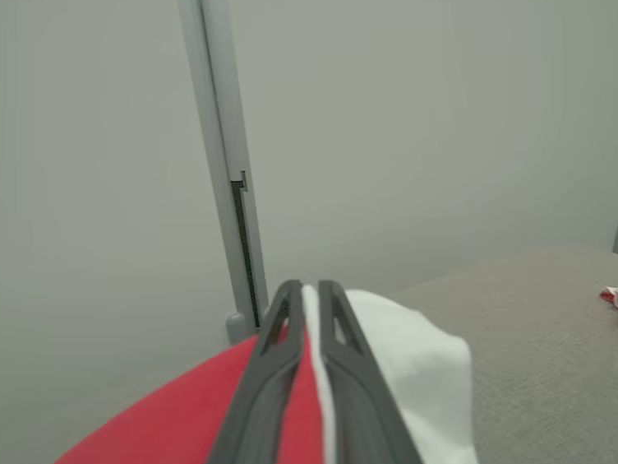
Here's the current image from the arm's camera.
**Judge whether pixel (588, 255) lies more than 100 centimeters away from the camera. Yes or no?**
No

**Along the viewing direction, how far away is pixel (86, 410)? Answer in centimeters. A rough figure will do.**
~37 centimeters

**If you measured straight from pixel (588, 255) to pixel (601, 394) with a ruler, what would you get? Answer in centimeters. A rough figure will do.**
~35 centimeters

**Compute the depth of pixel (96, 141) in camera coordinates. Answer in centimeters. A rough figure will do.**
~59 centimeters

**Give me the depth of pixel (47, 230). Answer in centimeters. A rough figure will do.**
~59 centimeters

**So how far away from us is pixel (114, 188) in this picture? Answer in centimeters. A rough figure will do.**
~62 centimeters

